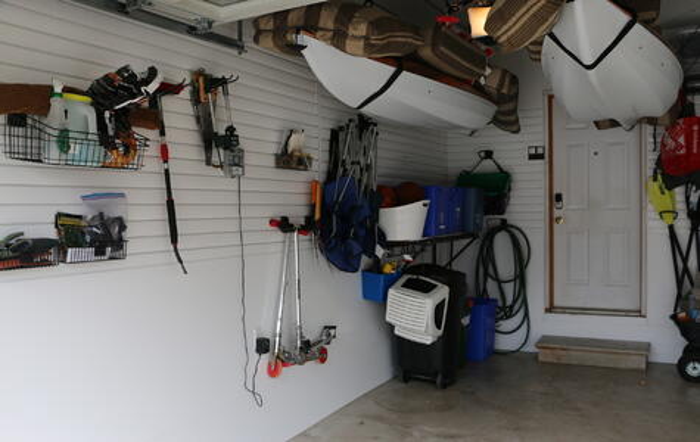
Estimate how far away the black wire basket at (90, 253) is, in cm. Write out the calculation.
Endpoints: (62, 257), (127, 250)
Actual span ≈ 26.2 cm
Apparent span = √((127 − 62)² + (257 − 250)²) = 65 px
Focal length ≈ 590 px
Distance from the camera = focal length × actual span / apparent span = 590 × 26.2 / 65 = 237.8 cm
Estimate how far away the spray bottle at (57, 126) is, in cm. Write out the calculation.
Endpoints: (56, 79), (58, 162)
Actual span ≈ 30.9 cm
Apparent span = √((58 − 56)² + (162 − 79)²) = 83 px
Distance from the camera = focal length × actual span / apparent span = 590 × 30.9 / 83 = 219.7 cm
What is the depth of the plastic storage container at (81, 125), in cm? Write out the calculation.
Endpoints: (81, 95), (86, 165)
Actual span ≈ 26.6 cm
Apparent span = √((86 − 81)² + (165 − 95)²) = 70 px
Distance from the camera = focal length × actual span / apparent span = 590 × 26.6 / 70 = 224.2 cm
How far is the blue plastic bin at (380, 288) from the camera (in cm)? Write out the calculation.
Endpoints: (361, 275), (400, 275)
Actual span ≈ 29.4 cm
Apparent span = 400 − 361 = 39 px
Distance from the camera = focal length × actual span / apparent span = 590 × 29.4 / 39 = 444.8 cm
